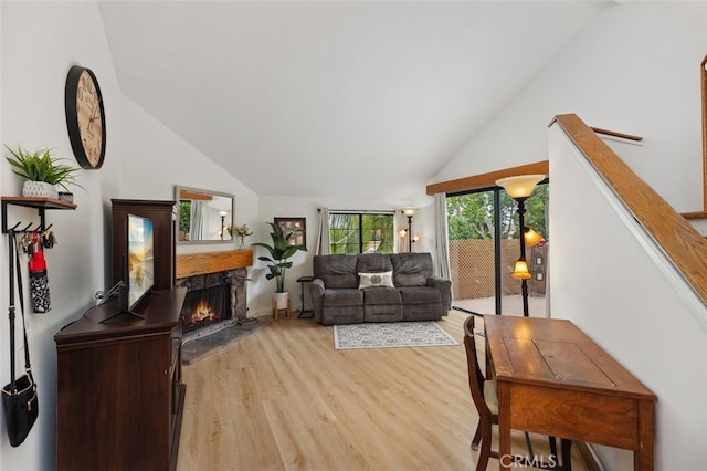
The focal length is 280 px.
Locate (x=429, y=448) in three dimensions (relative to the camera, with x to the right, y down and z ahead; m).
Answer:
(0.47, 1.33, 1.76)

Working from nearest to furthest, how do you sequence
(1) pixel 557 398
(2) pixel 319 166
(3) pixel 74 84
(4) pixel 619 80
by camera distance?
(1) pixel 557 398 → (3) pixel 74 84 → (4) pixel 619 80 → (2) pixel 319 166

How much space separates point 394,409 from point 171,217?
7.94ft

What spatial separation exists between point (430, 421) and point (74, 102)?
3.04 meters

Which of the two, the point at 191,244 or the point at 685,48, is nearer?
the point at 685,48

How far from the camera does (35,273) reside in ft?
3.87

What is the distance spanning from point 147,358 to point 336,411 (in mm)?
1376

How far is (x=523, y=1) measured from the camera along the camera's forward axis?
8.95 feet

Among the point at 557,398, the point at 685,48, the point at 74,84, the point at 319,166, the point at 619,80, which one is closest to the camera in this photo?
the point at 557,398

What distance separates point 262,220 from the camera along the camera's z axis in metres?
4.91

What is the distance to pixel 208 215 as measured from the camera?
3.90 metres

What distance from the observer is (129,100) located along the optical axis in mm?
2930

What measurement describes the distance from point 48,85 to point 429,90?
3.29 m

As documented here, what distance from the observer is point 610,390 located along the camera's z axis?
3.08 feet

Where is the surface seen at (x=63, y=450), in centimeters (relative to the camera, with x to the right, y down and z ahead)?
(-128, 95, 124)

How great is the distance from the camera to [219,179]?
404cm

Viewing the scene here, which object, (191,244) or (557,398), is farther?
(191,244)

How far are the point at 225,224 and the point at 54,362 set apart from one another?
288cm

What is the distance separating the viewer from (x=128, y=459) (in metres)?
1.33

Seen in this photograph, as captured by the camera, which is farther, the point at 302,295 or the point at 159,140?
the point at 302,295

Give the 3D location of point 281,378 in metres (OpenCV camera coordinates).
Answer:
(-0.68, 1.34, 2.63)

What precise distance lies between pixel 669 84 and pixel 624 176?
2.28 meters

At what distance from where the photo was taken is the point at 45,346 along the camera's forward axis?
1.34 m
